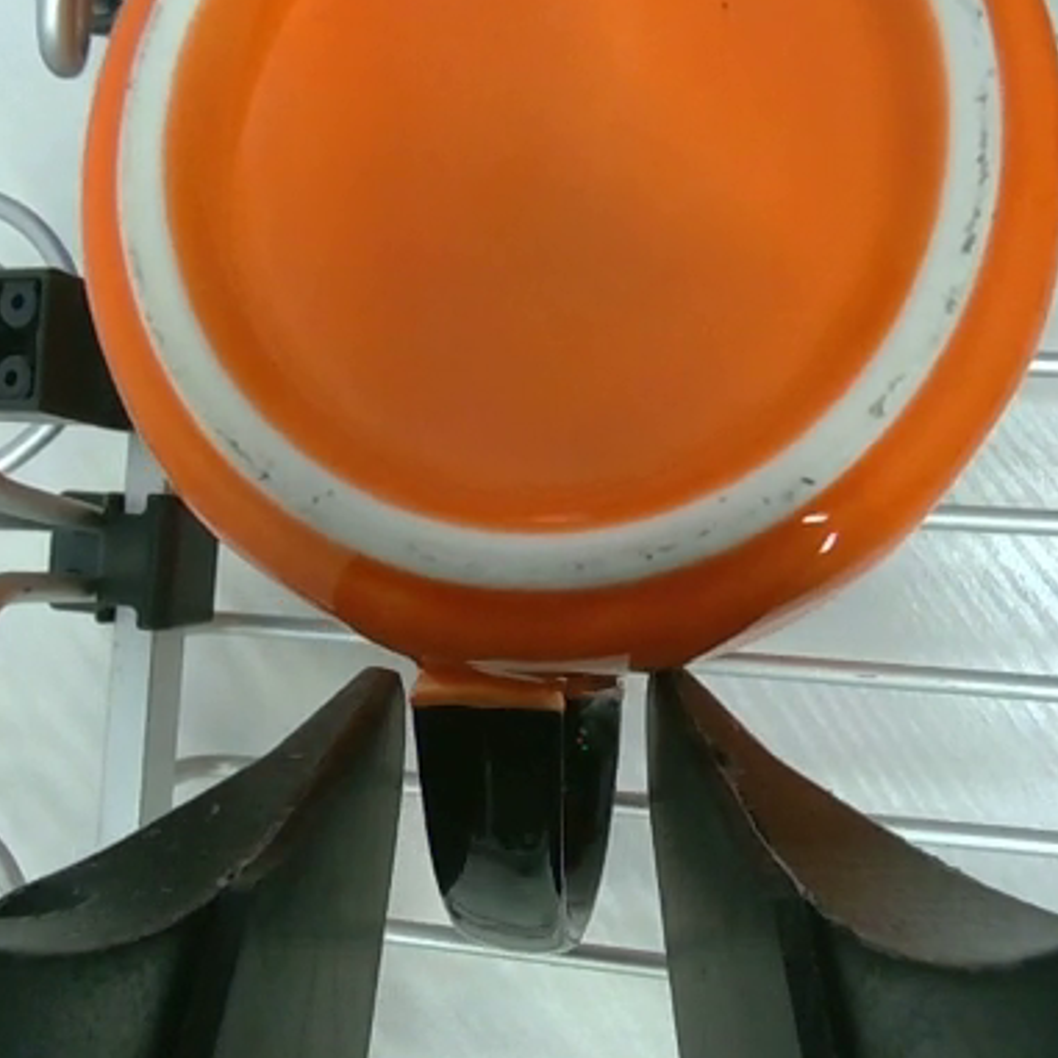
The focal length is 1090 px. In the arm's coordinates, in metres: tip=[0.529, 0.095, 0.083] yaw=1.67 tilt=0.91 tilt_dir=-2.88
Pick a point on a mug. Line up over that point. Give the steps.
Mug: at (578, 229)
Where the gripper would land: (522, 690)
Gap right in the image ≈ 0.017 m
Gap up in the image ≈ 0.047 m
Image right, in the arm's axes = (cos(yaw), sin(yaw)) = (cos(1.67), sin(1.67)) = (-0.099, 0.995)
Image up, in the arm's axes = (-sin(yaw), cos(yaw)) = (-0.995, -0.099)
Move = gap right × image right + gap up × image up = 0.017 × (-0.099, 0.995) + 0.047 × (-0.995, -0.099) = (-0.048, 0.012) m
New position = tip + move = (0.529, 0.095) + (-0.048, 0.012) = (0.481, 0.107) m
Length of the move = √((-0.048)² + 0.012²) = 0.049 m
Lined up before moving (within 0.02 m)? 0.049 ≥ 0.02, so no
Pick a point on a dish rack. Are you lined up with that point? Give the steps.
Dish rack: at (801, 687)
Where the gripper would land: (522, 690)
Gap right in the image ≈ 0.040 m
Gap up in the image ≈ -0.005 m
Image right, in the arm's axes = (cos(yaw), sin(yaw)) = (cos(1.67), sin(1.67)) = (-0.099, 0.995)
Image up, in the arm's axes = (-sin(yaw), cos(yaw)) = (-0.995, -0.099)
Move = gap right × image right + gap up × image up = 0.040 × (-0.099, 0.995) + (-0.005) × (-0.995, -0.099) = (0.001, 0.040) m
New position = tip + move = (0.529, 0.095) + (0.001, 0.040) = (0.530, 0.135) m
Length of the move = √(0.001² + 0.040²) = 0.040 m
Lined up (within 0.02 m)? 0.040 ≥ 0.02, so no
